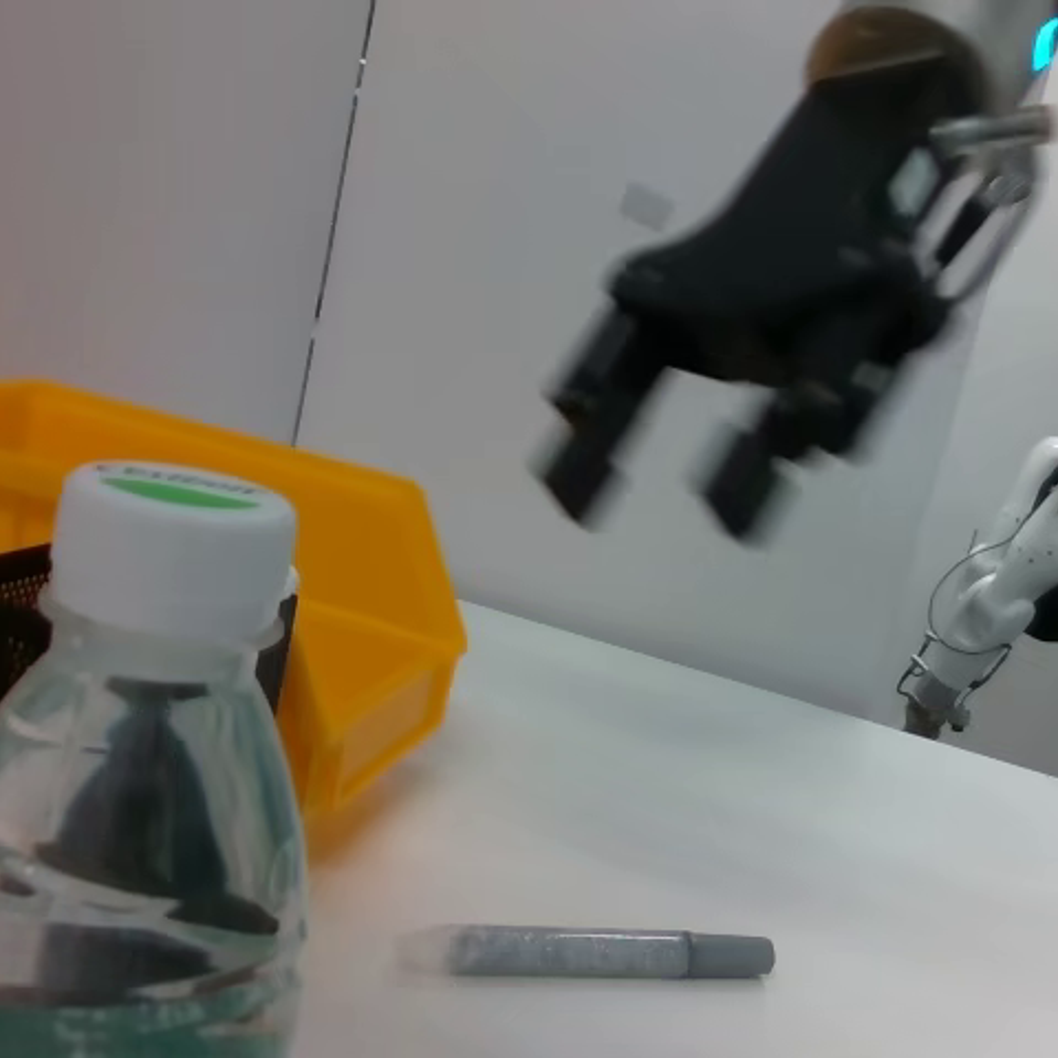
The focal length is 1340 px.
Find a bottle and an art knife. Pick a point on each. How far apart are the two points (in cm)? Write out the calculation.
Bottle: pixel (117, 838), depth: about 18.1 cm
Art knife: pixel (598, 951), depth: about 43.2 cm
Difference in the image plane: about 11.9 cm
Depth difference = 43.2 - 18.1 = 25.1 cm
Straight-line distance = sqrt(difference in the image plane^2 + depth difference^2) = sqrt(11.9^2 + 25.1^2) = 27.8 cm
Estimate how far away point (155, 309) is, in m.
0.693
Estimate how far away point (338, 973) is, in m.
0.399
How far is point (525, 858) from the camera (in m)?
0.502
